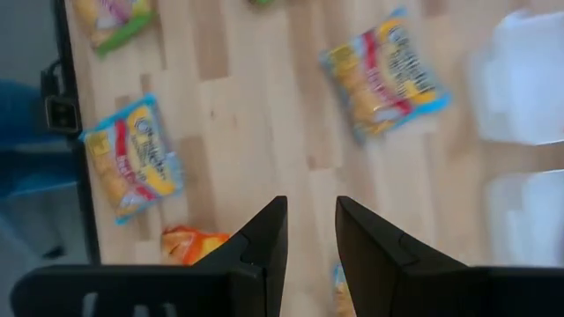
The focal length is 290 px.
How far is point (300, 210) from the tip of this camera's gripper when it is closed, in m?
0.282

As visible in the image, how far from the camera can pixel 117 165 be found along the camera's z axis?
1.207 ft

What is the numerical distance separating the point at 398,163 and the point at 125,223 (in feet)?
1.289

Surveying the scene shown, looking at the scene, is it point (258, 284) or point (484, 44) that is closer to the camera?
point (258, 284)

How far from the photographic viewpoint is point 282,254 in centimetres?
8.8

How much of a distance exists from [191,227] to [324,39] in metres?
0.320

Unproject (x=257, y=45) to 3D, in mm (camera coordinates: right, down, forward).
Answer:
(-38, -159, 391)

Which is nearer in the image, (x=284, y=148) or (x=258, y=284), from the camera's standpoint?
(x=258, y=284)

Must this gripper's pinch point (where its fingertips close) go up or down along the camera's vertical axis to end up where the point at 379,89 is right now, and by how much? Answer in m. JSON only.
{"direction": "up", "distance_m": 0.104}

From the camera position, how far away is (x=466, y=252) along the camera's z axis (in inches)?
14.46

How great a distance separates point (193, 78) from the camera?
399 millimetres

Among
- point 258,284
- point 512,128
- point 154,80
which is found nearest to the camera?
point 258,284

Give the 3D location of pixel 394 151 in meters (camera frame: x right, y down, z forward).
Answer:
(0.145, -0.011, 0.375)

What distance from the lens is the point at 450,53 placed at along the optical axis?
368 millimetres

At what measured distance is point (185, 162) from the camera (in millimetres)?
401

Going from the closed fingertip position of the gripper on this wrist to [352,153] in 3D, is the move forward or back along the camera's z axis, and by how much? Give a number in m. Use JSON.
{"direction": "forward", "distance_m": 0.271}

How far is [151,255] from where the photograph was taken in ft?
1.327

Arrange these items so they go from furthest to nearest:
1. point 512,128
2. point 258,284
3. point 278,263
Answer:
point 512,128
point 278,263
point 258,284

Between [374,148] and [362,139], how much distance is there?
0.066ft

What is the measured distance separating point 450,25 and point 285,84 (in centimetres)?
22.9

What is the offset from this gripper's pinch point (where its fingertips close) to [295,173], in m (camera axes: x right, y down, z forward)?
(0.004, 0.000, 0.278)

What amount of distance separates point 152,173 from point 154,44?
189 mm

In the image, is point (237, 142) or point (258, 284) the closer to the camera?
point (258, 284)

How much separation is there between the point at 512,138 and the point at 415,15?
20.1cm

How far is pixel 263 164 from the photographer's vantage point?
1.283 feet

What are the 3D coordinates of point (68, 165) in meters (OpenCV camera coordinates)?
(-0.321, 0.007, 0.414)

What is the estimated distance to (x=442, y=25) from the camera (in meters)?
0.369
